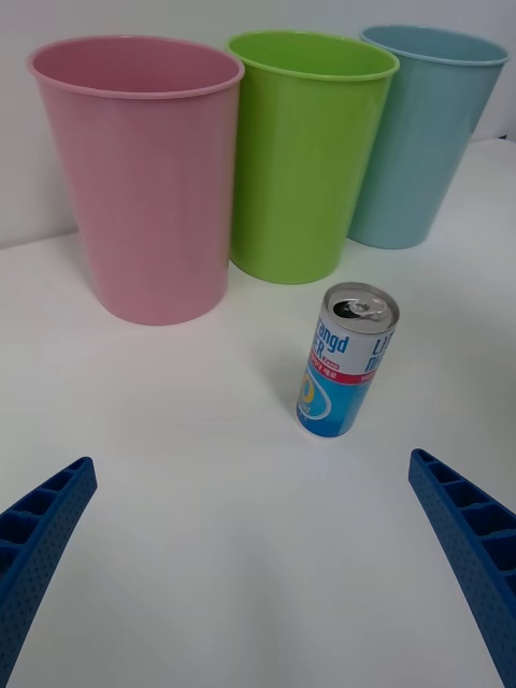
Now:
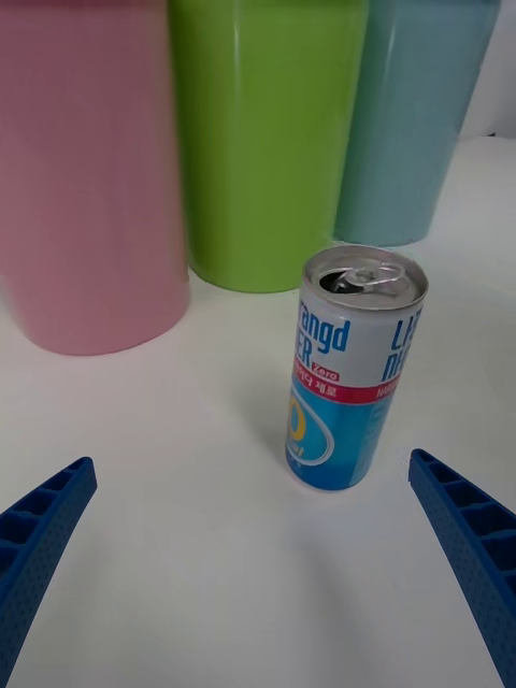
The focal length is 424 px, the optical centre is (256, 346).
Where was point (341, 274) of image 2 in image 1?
[347, 302]
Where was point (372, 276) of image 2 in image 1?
[366, 307]
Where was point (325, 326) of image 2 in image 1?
[333, 337]
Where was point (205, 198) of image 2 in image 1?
[250, 207]
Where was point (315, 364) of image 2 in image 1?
[324, 358]
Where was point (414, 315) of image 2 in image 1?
[388, 336]
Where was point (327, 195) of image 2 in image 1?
[346, 212]
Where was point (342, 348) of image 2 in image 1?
[342, 351]
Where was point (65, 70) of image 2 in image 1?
[174, 139]
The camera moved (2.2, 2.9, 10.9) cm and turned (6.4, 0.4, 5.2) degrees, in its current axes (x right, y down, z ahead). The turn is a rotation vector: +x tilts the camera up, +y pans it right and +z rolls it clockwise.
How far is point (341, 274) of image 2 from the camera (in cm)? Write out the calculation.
Match in image 1: (347, 302)
Lens distortion: small
Corrected for the turn = (347, 302) rotated by (-6.4, -0.4, -5.2) degrees = (341, 342)
Shift in y = 342 − 274 = 68 px
Pixels from centre = 342 − 346 = -4 px
Depth = (focal length × move down − pixels from centre × move ahead) / shift = (424 × 2.9 − (-4) × 10.9) / 68 = (1229.6 − (-43.6)) / 68 = 1273.2 / 68 = 18.7 cm
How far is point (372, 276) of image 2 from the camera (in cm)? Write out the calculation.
Match in image 1: (366, 307)
Lens distortion: small
Corrected for the turn = (366, 307) rotated by (-6.4, -0.4, -5.2) degrees = (360, 345)
Shift in y = 345 − 276 = 69 px
Pixels from centre = 345 − 346 = -1 px
Depth = (focal length × move down − pixels from centre × move ahead) / shift = (424 × 2.9 − (-1) × 10.9) / 69 = (1229.6 − (-10.9)) / 69 = 1240.5 / 69 = 18.0 cm
